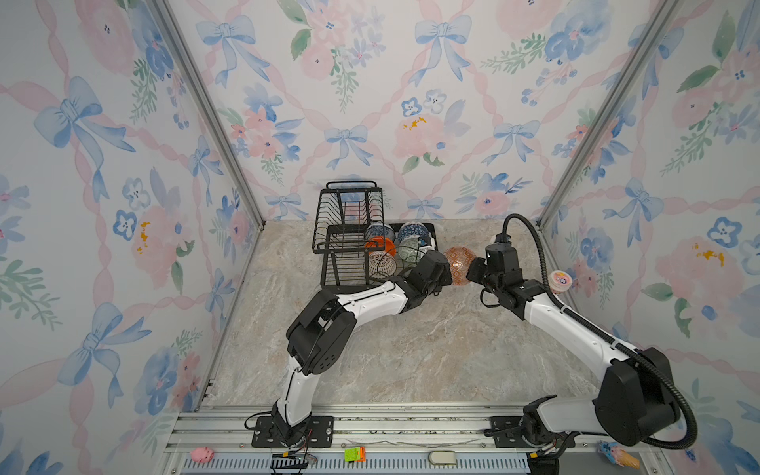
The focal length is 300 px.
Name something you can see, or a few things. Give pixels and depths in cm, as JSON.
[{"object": "blue triangle pattern bowl", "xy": [412, 228], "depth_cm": 112.6}, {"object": "blue floral bowl", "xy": [377, 229], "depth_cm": 112.0}, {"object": "orange plastic bowl", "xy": [377, 244], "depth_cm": 80.8}]
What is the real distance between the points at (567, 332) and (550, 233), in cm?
81.4
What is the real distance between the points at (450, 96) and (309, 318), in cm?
76.3
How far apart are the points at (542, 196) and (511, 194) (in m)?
0.123
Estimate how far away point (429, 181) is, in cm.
111.3
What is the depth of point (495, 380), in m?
0.838
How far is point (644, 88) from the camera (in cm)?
77.9
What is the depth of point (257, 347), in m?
0.896
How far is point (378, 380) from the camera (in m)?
0.839
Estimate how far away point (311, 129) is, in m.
0.953
